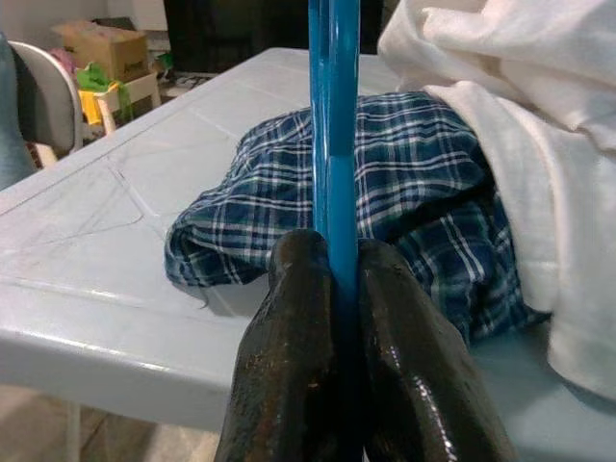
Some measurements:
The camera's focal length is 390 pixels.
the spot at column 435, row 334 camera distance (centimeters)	6
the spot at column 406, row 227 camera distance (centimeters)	16
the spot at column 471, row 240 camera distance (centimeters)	16
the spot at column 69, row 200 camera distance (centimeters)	27
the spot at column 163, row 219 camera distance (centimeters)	26
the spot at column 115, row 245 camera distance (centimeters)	23
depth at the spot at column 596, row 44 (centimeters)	16
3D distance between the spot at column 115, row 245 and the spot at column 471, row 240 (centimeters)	19
